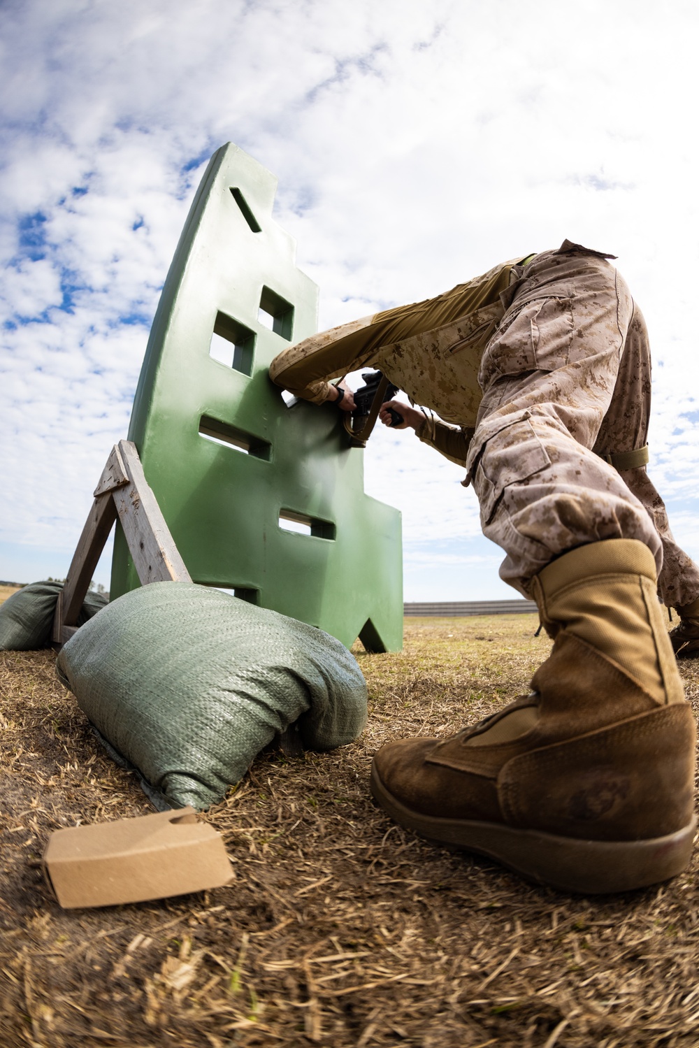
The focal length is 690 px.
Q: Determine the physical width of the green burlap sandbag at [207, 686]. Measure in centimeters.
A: 29.0 centimeters
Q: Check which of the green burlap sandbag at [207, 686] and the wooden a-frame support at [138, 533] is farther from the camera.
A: The wooden a-frame support
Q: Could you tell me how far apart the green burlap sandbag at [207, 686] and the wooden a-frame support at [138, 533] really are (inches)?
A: 31.1 inches
